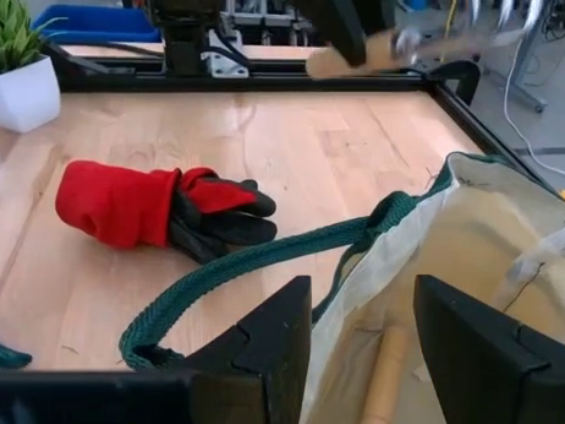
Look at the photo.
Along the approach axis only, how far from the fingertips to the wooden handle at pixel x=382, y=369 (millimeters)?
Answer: about 112 mm
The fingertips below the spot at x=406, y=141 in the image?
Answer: yes
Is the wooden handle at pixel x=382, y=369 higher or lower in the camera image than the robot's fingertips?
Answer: lower
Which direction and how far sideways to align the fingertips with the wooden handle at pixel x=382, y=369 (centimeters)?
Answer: right 2.7 cm
